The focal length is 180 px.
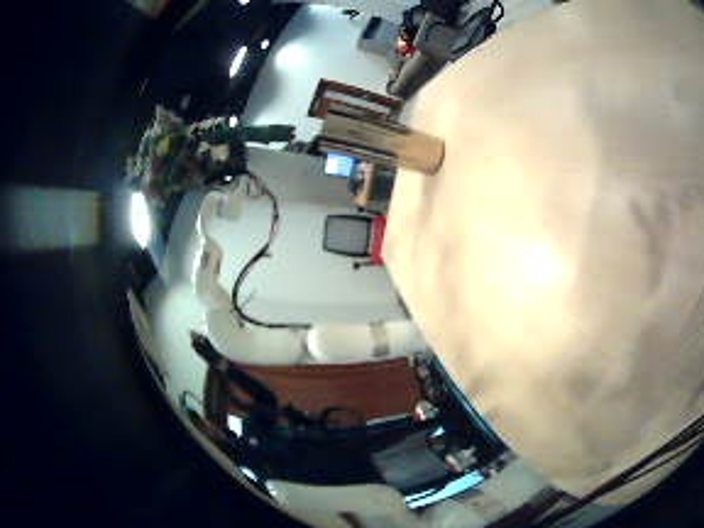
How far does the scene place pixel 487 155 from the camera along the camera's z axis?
199mm

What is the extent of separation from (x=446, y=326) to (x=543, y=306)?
0.220 m

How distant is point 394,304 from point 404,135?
2.107 metres

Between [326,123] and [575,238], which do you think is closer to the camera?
[575,238]

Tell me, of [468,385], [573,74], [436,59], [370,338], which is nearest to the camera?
[573,74]

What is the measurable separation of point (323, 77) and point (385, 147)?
396.0 centimetres

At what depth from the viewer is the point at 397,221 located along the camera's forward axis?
0.643 meters

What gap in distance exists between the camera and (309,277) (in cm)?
222.6

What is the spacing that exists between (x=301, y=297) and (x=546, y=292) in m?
2.188

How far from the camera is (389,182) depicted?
86.66 inches

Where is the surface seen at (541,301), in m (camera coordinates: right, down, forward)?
(0.199, 0.060, 0.133)

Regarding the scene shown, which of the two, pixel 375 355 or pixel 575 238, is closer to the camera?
pixel 575 238

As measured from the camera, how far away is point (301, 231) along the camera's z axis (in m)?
2.365

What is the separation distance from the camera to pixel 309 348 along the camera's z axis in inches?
19.00

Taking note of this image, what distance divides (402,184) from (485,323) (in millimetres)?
548

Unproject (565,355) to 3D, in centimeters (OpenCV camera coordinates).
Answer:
(19.9, 12.3, 9.9)

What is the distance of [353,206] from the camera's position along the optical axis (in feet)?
8.188

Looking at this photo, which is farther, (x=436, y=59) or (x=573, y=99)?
(x=436, y=59)

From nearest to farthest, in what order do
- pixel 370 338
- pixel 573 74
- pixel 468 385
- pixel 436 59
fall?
pixel 573 74 < pixel 468 385 < pixel 370 338 < pixel 436 59

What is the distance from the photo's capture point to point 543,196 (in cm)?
11.5

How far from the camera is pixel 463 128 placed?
256mm

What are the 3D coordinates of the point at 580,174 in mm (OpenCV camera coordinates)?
(210, -78, 65)

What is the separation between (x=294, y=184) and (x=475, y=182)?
8.501ft
